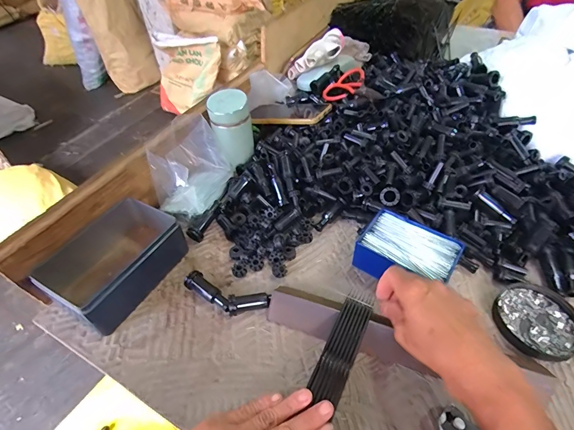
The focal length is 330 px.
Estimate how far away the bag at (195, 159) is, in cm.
50.3
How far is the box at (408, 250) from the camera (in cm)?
41.8
